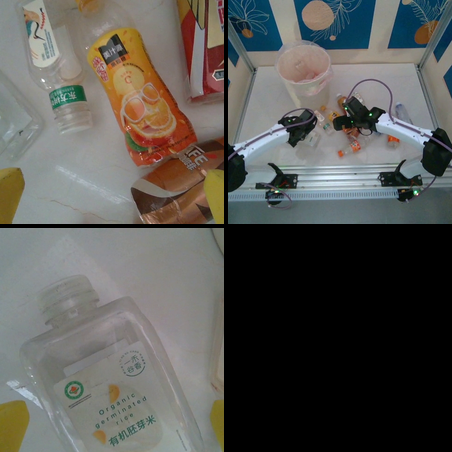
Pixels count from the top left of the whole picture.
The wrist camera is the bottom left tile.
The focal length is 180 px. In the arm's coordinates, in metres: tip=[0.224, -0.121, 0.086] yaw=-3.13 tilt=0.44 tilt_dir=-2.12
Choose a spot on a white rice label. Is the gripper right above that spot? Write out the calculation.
White rice label: pixel (105, 386)
Where the gripper would land: (109, 393)
Offset right in the picture ≈ -0.003 m
Offset up in the picture ≈ 0.004 m
Picture right, in the arm's axes = (cos(yaw), sin(yaw)) = (cos(-3.13), sin(-3.13)) = (-1.000, -0.012)
Picture up, in the arm's axes = (-sin(yaw), cos(yaw)) = (0.012, -1.000)
Move = offset right · picture right + offset up · picture up = -0.003 · (-1.000, -0.012) + 0.004 · (0.012, -1.000) = (0.003, -0.004) m
Goal = tip + move = (0.224, -0.121) + (0.003, -0.004) = (0.227, -0.125) m
Length of the move = √(0.003² + (-0.004)²) = 0.005 m
Lined up (within 0.02 m)? 0.005 < 0.02, so yes
